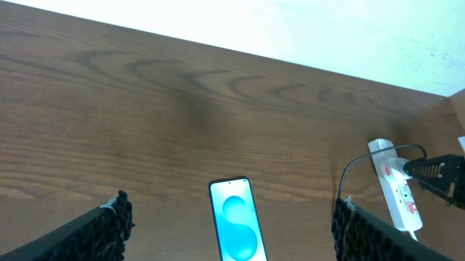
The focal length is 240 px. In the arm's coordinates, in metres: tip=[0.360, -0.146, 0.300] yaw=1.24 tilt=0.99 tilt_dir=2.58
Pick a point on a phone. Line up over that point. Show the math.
Phone: at (241, 245)
Going straight down, the gripper lands at: (163, 244)
Gap right in the picture ≈ 0.121 m
Gap up in the picture ≈ 0.001 m
Picture right, in the arm's axes = (cos(yaw), sin(yaw)) = (cos(1.24), sin(1.24)) = (0.325, 0.946)
Picture up, in the arm's axes = (-sin(yaw), cos(yaw)) = (-0.946, 0.325)
Move = gap right × picture right + gap up × picture up = 0.121 × (0.325, 0.946) + 0.001 × (-0.946, 0.325) = (0.038, 0.115) m
New position = tip + move = (0.360, -0.146) + (0.038, 0.115) = (0.398, -0.031) m
Distance to move = √(0.038² + 0.115²) = 0.121 m
Already lined up (within 0.02 m)? 0.121 ≥ 0.02, so no
